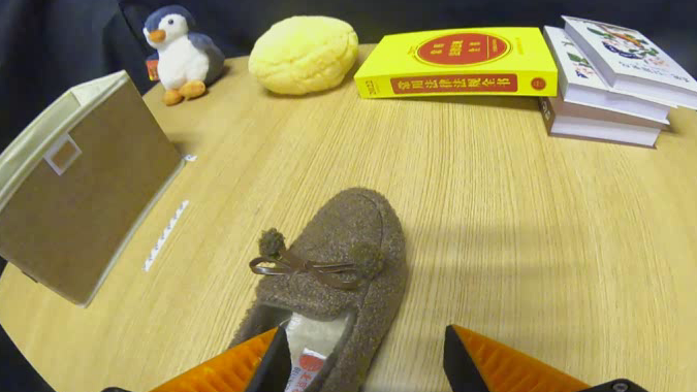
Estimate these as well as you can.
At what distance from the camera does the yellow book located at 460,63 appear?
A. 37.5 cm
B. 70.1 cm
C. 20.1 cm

A

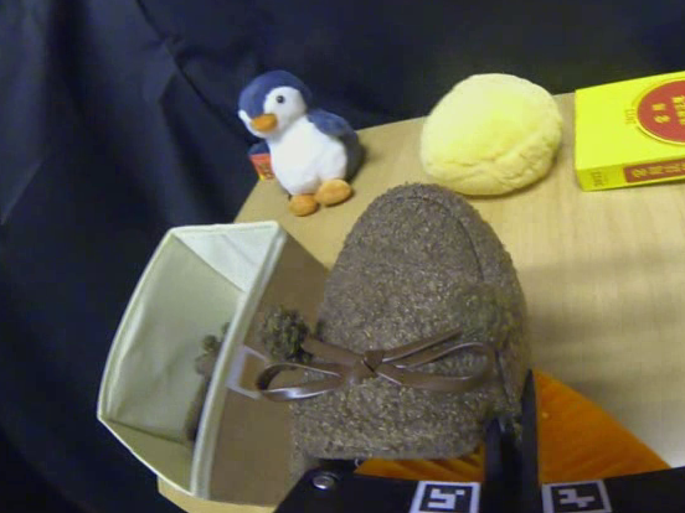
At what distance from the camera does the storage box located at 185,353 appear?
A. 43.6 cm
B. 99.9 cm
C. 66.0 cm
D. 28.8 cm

A

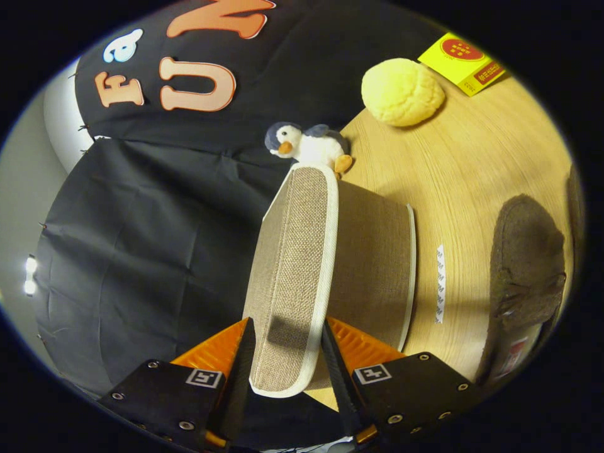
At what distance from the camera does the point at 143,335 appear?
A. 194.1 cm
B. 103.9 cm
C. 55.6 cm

C

